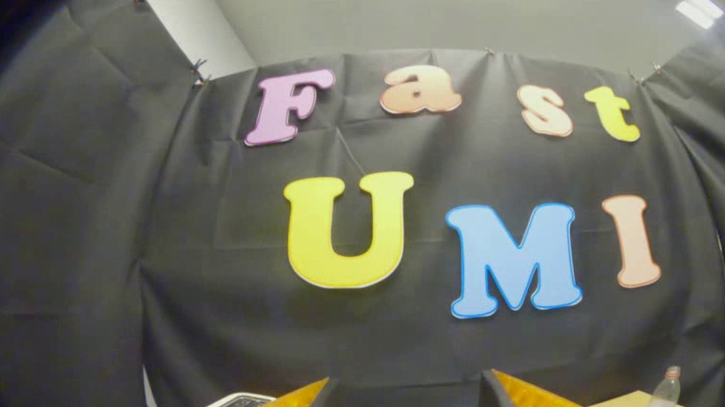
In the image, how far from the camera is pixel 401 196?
2.698 feet

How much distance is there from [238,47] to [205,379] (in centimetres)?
309.0

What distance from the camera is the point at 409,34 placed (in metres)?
2.251

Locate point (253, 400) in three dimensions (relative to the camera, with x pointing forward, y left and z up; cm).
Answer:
(49.7, 25.7, -46.6)

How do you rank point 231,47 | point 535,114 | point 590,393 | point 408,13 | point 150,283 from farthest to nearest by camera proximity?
point 231,47
point 408,13
point 535,114
point 150,283
point 590,393

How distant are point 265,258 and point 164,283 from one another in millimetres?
374

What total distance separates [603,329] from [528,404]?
817 mm

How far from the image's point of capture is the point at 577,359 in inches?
21.80

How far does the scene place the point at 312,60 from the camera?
1202mm

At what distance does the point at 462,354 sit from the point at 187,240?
0.877 metres

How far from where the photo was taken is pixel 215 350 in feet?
2.362

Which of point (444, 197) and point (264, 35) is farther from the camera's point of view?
point (264, 35)

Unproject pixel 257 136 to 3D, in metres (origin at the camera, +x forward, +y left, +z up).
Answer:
(1.024, 0.377, 0.278)

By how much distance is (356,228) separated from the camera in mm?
814

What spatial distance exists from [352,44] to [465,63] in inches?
73.27

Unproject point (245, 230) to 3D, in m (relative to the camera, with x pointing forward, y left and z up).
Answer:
(0.845, 0.343, -0.081)

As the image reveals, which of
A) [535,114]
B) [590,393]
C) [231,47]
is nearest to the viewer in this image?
[590,393]

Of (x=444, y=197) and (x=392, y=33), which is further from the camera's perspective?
(x=392, y=33)

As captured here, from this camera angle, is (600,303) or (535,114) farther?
(535,114)

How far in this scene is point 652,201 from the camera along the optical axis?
0.688m

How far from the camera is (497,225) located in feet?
2.491

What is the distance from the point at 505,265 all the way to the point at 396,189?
377 mm

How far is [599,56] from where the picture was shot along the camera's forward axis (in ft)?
5.613
